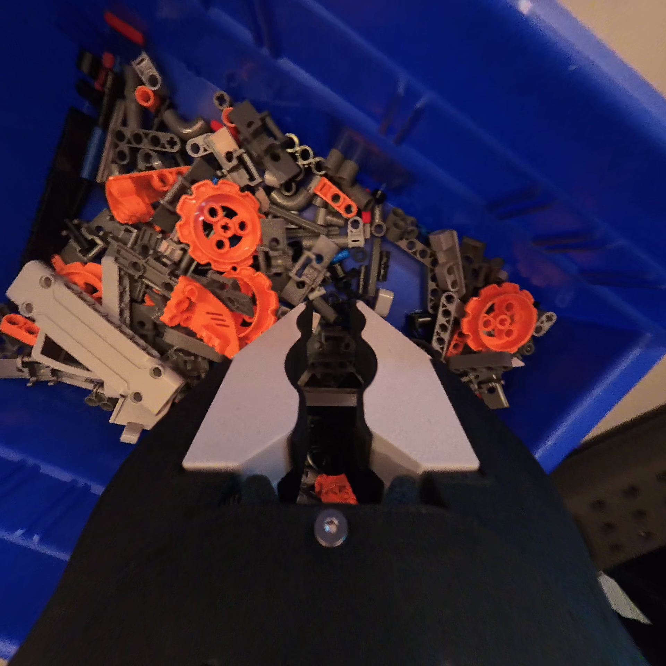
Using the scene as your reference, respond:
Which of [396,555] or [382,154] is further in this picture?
[382,154]

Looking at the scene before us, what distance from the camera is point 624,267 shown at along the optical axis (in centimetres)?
9.0

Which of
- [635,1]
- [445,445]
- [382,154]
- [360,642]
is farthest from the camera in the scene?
[635,1]

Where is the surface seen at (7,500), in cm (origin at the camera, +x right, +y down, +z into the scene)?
(-13.4, 6.9, 11.5)

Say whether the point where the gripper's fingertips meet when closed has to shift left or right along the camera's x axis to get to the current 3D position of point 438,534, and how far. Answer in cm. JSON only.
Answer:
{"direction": "right", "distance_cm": 1.8}

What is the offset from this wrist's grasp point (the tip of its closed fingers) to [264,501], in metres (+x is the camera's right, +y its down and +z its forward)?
(-0.014, 0.049, -0.096)

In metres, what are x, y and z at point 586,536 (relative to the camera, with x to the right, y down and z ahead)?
(0.174, 0.140, 0.192)

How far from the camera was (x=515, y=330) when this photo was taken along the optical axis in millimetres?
151

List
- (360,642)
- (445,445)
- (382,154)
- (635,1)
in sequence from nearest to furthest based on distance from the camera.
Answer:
(360,642) < (445,445) < (382,154) < (635,1)

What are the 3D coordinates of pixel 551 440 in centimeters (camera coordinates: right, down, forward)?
(10.5, 5.1, 13.4)

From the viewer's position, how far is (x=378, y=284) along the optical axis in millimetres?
159

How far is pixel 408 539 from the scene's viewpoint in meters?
0.05

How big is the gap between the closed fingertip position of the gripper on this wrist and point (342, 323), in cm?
1.1

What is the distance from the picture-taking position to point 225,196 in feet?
0.42

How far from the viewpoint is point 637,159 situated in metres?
0.06

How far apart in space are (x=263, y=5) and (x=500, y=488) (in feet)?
0.42

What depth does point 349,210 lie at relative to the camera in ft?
0.46

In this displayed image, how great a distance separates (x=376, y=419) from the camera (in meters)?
0.07

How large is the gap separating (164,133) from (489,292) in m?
0.18

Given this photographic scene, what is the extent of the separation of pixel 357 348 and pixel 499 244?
0.08m

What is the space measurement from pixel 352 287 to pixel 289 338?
0.07 meters

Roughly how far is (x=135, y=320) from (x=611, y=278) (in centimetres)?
21.1

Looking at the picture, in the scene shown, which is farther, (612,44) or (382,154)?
(612,44)

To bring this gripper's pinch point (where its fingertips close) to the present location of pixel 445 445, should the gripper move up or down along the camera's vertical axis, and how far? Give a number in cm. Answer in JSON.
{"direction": "down", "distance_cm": 4.2}

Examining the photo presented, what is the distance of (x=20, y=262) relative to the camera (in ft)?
0.46

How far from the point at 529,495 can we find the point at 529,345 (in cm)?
12.2

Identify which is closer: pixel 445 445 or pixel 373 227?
pixel 445 445
